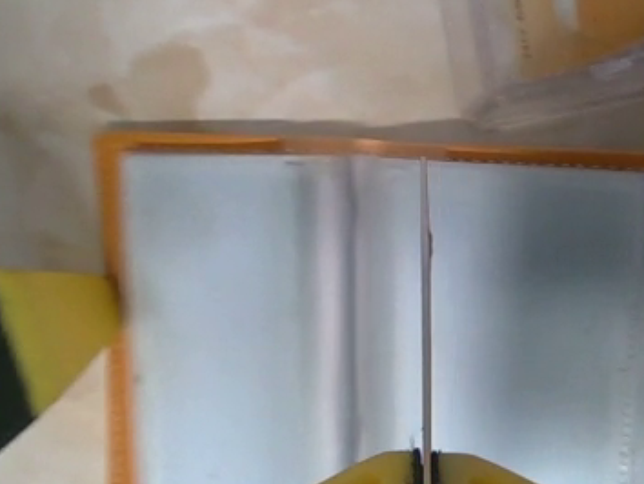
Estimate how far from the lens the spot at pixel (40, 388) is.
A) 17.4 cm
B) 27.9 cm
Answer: A
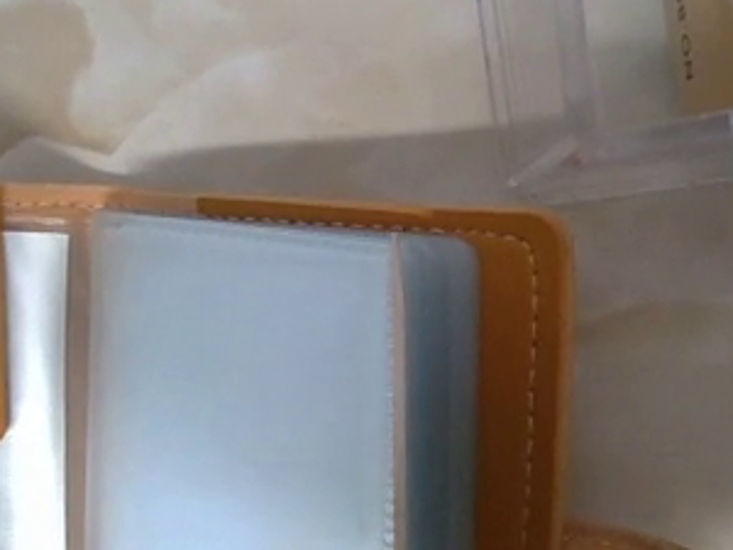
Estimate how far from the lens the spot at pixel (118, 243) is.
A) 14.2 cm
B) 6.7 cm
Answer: A
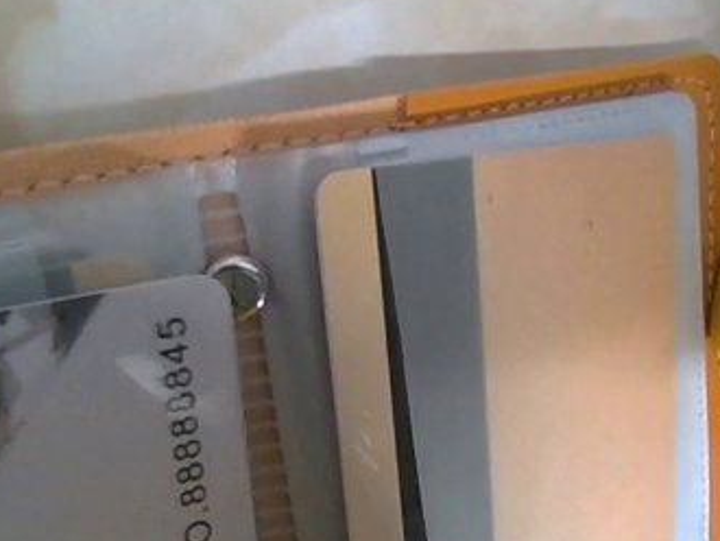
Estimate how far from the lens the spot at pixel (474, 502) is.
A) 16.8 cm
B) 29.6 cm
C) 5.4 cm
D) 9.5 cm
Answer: D
